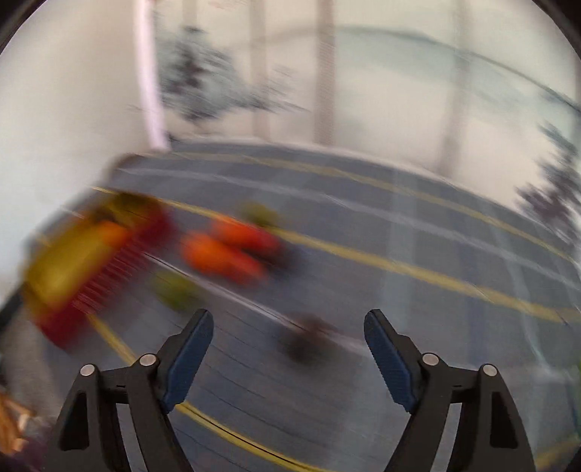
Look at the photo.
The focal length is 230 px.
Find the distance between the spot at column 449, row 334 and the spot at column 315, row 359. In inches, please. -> 5.3 inches.
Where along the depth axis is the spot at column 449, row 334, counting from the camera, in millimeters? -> 172 millimeters.
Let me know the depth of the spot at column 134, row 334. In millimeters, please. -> 175 millimeters.
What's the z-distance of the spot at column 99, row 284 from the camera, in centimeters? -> 18.2 centimeters.
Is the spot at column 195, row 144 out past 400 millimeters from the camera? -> Yes.
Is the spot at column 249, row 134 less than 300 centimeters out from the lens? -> Yes.
